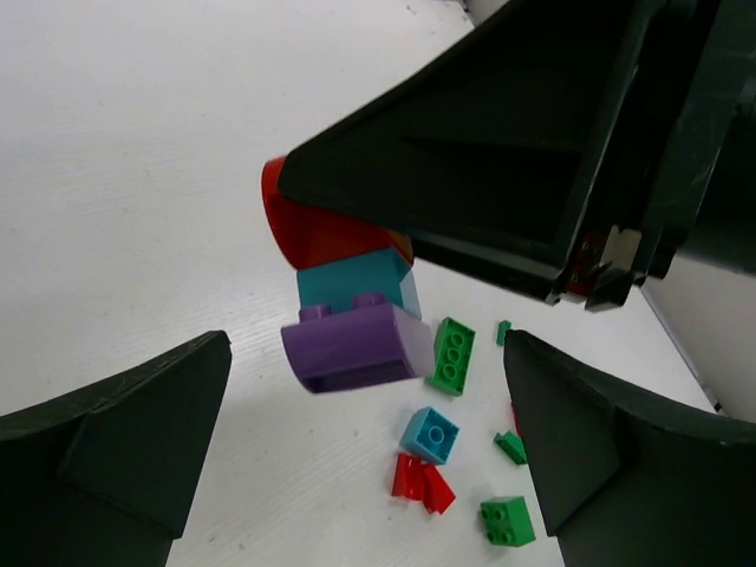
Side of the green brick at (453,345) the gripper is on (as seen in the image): left
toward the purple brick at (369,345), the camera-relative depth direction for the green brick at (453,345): closer
